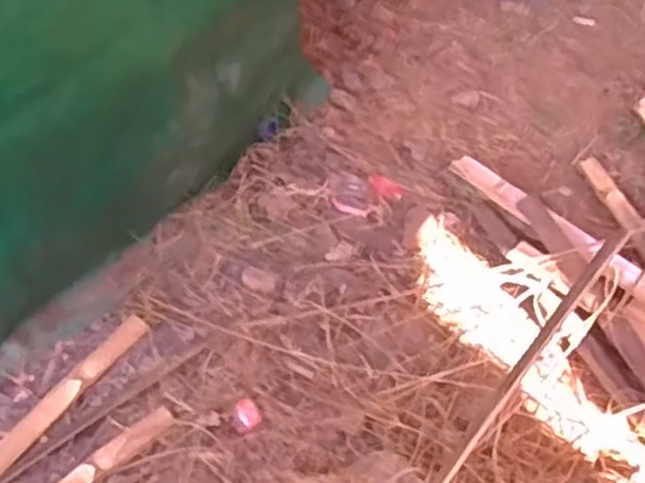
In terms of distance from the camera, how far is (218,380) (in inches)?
36.19

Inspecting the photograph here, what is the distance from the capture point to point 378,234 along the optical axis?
39.55 inches

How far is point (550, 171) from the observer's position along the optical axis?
107.2 centimetres

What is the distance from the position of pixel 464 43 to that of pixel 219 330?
0.568 meters

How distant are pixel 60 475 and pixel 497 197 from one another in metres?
0.578

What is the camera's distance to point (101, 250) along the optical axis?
93.2 centimetres

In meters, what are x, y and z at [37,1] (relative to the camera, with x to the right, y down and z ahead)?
(-0.197, -0.165, 0.599)

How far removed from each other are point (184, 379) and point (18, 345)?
18.3 cm

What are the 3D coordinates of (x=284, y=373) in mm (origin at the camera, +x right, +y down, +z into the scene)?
(-40, 148, 927)

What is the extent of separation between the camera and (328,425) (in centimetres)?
89.0

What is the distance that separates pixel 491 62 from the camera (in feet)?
3.900

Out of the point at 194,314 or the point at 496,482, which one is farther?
the point at 194,314

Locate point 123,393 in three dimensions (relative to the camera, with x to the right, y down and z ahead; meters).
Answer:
(-0.210, 0.164, 0.891)

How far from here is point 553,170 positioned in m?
1.073

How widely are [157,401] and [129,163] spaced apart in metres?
0.261

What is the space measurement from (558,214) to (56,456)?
0.648 m

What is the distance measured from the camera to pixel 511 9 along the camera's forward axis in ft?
4.077

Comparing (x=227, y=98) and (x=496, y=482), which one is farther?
(x=227, y=98)

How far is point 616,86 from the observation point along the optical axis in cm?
114.2

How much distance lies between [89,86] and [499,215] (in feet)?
1.738
